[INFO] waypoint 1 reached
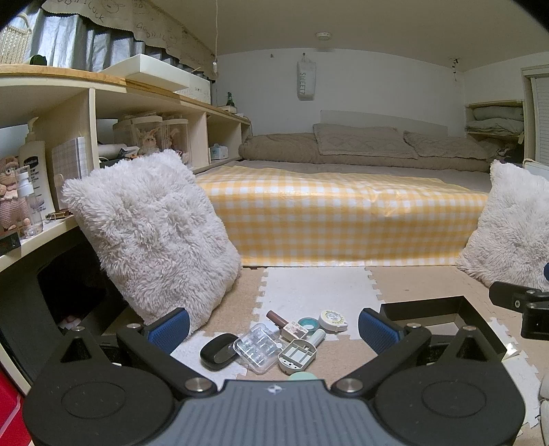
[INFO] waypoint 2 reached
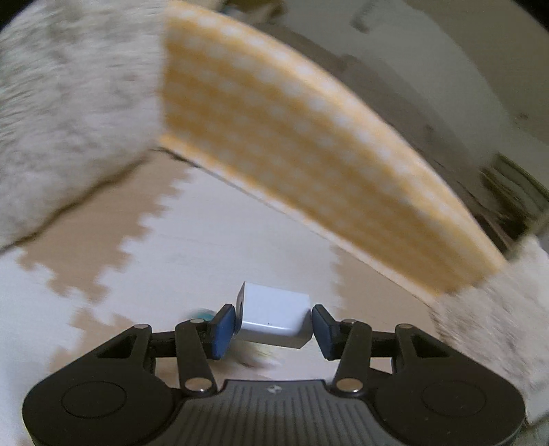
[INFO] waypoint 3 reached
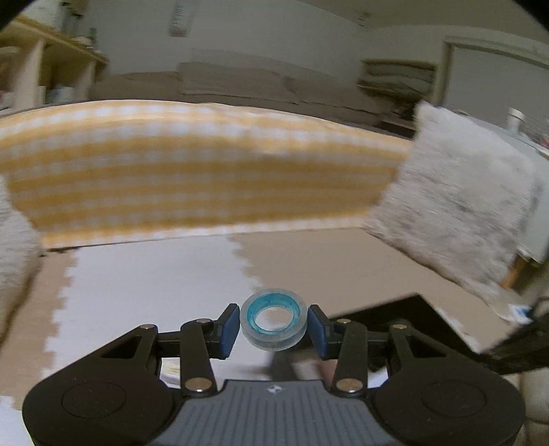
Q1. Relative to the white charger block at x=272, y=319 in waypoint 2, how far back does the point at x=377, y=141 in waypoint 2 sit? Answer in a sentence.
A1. How much farther the point at x=377, y=141 in waypoint 2 is than the white charger block at x=272, y=319 in waypoint 2 from the camera: 186 millimetres.

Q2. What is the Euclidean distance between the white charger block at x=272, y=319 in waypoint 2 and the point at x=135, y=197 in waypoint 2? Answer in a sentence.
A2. The distance from the white charger block at x=272, y=319 in waypoint 2 to the point at x=135, y=197 in waypoint 2 is 258 millimetres.

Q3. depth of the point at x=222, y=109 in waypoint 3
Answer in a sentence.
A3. Relative to the camera, the point at x=222, y=109 in waypoint 3 sits at a depth of 353 millimetres.

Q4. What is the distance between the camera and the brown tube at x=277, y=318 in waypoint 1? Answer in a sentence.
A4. The brown tube at x=277, y=318 in waypoint 1 has a depth from the camera of 479 millimetres.

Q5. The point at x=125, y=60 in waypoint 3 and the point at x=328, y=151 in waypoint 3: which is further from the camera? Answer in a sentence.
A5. Looking at the point at x=125, y=60 in waypoint 3 and the point at x=328, y=151 in waypoint 3, the one further back is the point at x=125, y=60 in waypoint 3.

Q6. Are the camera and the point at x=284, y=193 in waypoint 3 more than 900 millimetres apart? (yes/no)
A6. no

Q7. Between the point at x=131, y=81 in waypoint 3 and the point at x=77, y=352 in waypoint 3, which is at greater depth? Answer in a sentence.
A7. Of the point at x=131, y=81 in waypoint 3 and the point at x=77, y=352 in waypoint 3, the one farther from the camera is the point at x=131, y=81 in waypoint 3.

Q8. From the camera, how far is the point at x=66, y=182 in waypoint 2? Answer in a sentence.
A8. The point at x=66, y=182 in waypoint 2 lies at roughly 182 millimetres from the camera.

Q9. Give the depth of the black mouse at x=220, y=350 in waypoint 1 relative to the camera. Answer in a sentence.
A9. From the lens, the black mouse at x=220, y=350 in waypoint 1 is about 403 millimetres away.

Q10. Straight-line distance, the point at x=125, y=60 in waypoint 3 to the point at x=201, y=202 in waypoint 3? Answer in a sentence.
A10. Measured point to point, the point at x=125, y=60 in waypoint 3 and the point at x=201, y=202 in waypoint 3 are 1615 millimetres apart.

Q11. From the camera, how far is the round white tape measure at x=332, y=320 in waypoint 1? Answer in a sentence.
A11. The distance between the lens and the round white tape measure at x=332, y=320 in waypoint 1 is 476 millimetres.

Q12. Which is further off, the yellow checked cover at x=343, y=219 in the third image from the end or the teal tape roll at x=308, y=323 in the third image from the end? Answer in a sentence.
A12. Comparing the yellow checked cover at x=343, y=219 in the third image from the end with the teal tape roll at x=308, y=323 in the third image from the end, the object at greater depth is the yellow checked cover.

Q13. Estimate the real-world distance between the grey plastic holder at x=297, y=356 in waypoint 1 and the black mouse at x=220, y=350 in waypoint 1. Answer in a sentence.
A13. The black mouse at x=220, y=350 in waypoint 1 lies at a distance from the grey plastic holder at x=297, y=356 in waypoint 1 of about 131 millimetres.

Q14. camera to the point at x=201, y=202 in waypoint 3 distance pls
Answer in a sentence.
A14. The range from the camera to the point at x=201, y=202 in waypoint 3 is 414 millimetres.

